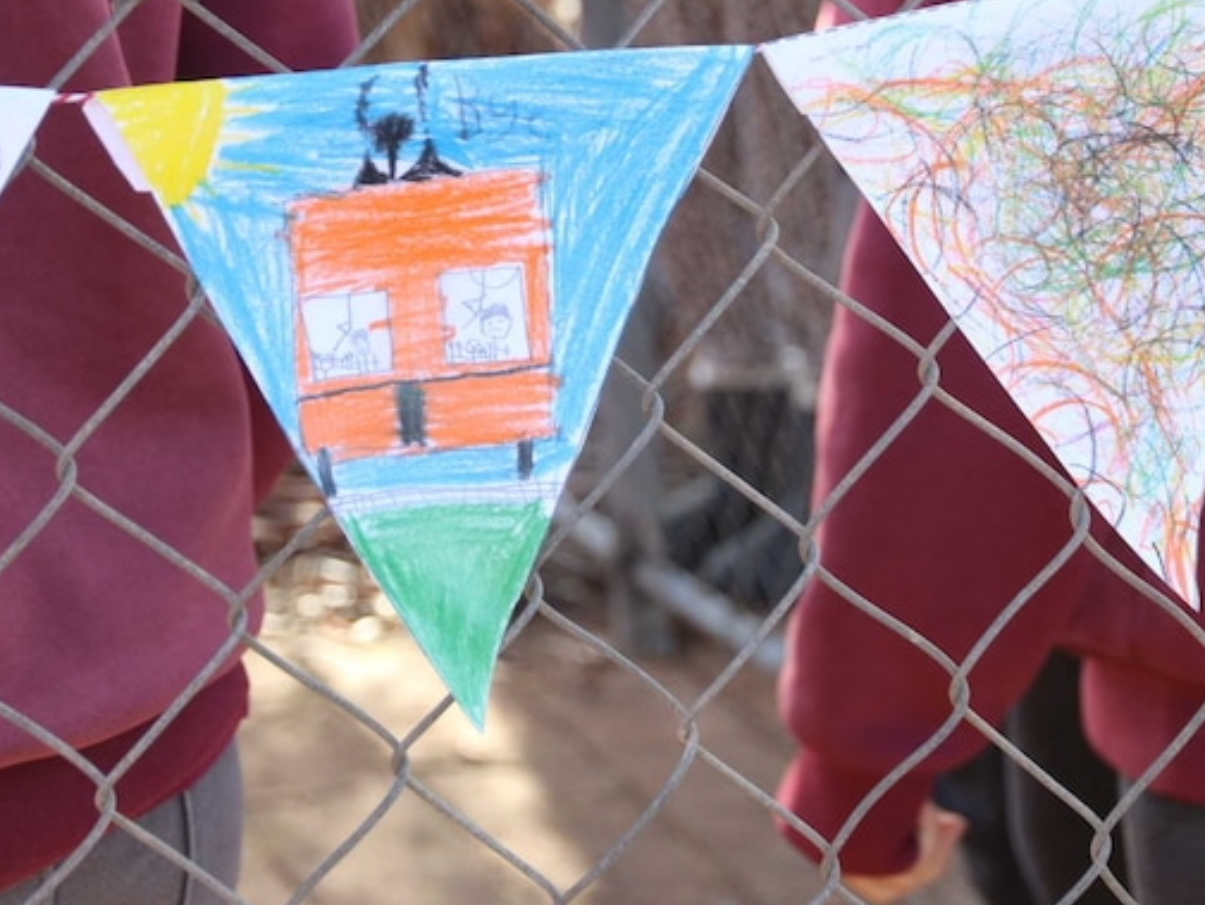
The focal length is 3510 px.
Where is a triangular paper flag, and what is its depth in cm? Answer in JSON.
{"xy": [433, 285], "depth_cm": 87.6}
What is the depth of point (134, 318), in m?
1.038
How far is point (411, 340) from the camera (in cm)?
87.5
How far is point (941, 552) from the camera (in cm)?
117.3
